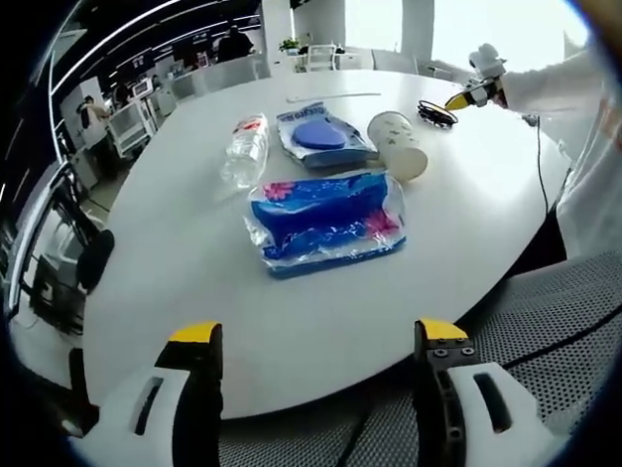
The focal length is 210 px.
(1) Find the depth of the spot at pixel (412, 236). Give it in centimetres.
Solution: about 18.9 cm
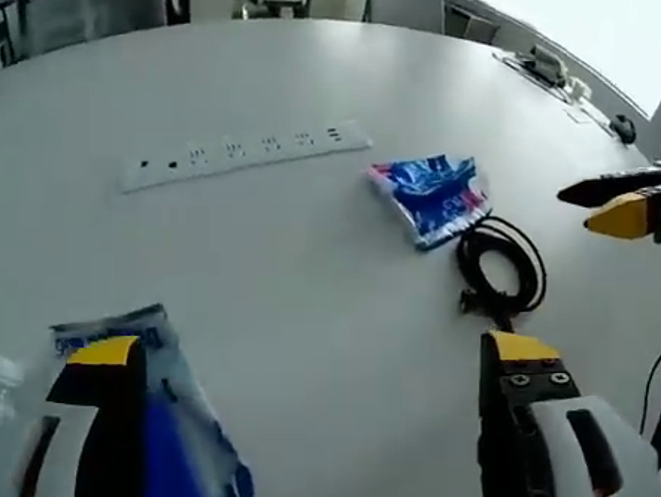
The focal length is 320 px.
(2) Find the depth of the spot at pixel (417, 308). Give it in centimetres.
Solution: about 25.3 cm
